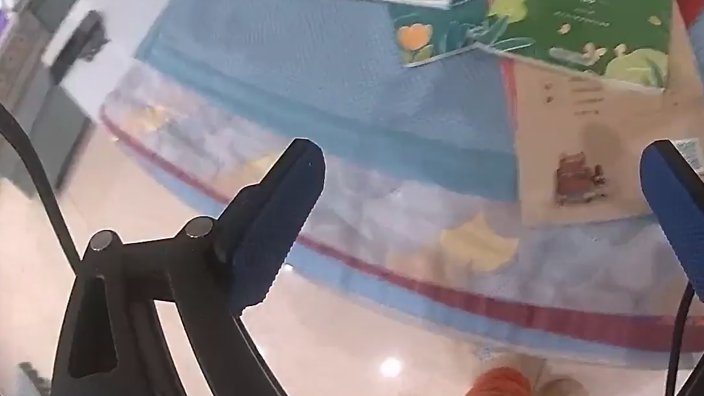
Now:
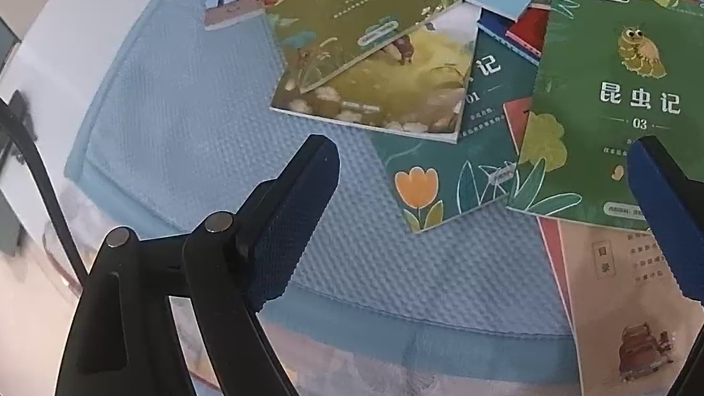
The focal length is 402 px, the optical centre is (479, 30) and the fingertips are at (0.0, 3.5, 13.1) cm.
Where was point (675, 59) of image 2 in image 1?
out of view
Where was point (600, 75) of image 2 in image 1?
out of view
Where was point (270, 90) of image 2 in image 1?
out of view
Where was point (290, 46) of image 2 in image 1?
out of view
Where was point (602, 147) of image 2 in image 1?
[554, 11]
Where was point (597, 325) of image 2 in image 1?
[537, 147]
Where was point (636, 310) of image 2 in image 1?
[573, 140]
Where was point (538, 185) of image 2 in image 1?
[500, 31]
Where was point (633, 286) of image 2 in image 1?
[571, 118]
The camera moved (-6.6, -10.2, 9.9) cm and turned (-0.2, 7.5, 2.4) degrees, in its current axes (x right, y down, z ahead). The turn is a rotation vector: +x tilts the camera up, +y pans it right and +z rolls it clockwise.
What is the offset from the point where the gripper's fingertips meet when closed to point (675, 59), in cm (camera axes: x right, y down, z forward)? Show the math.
In image 1: out of view, so can't triangulate
Estimated depth ≈ 30.6 cm
Right of the camera ≈ 16.4 cm
Down from the camera ≈ 2.5 cm
Offset = (right, down, depth) - fingertips = (16.4, 2.5, 30.6) - (0.0, 3.5, 13.1) = (16.4, -1.0, 17.5) cm
Between the fingers? no
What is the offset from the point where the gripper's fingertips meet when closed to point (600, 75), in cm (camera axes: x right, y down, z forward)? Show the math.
In image 1: out of view, so can't triangulate
Estimated depth ≈ 29.8 cm
Right of the camera ≈ 9.3 cm
Down from the camera ≈ 3.5 cm
Offset = (right, down, depth) - fingertips = (9.3, 3.5, 29.8) - (0.0, 3.5, 13.1) = (9.3, 0.0, 16.7) cm
Between the fingers? no
